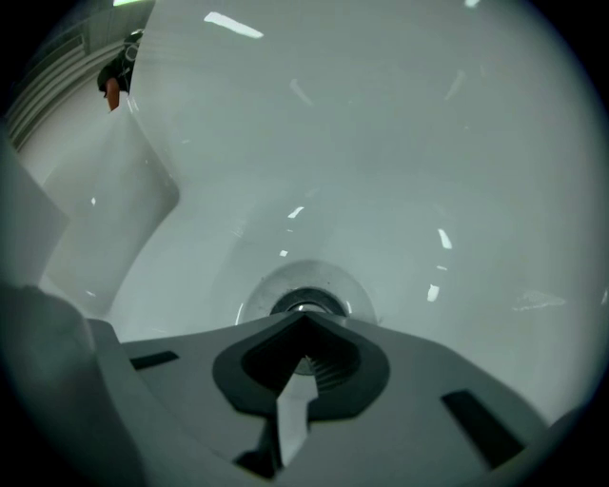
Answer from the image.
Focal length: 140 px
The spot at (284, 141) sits 14.0in from the camera.
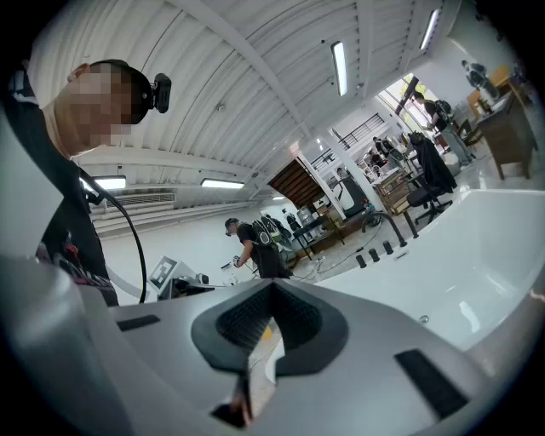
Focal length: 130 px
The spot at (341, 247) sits 99.8in from the camera.
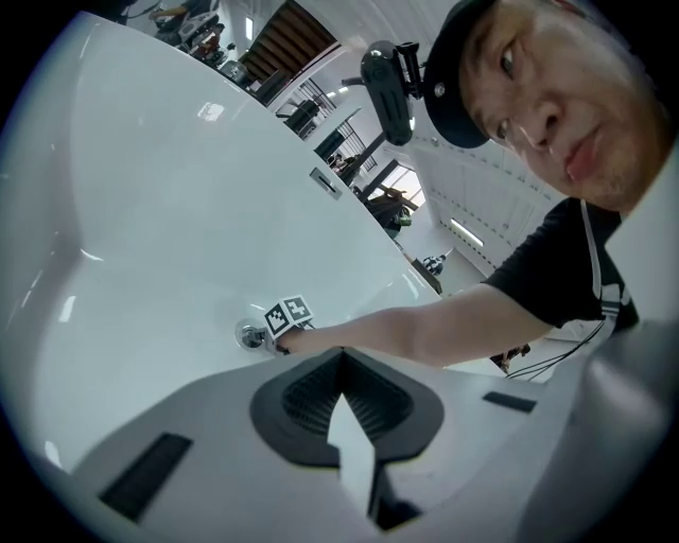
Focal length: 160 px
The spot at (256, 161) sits 10.7in from the camera.
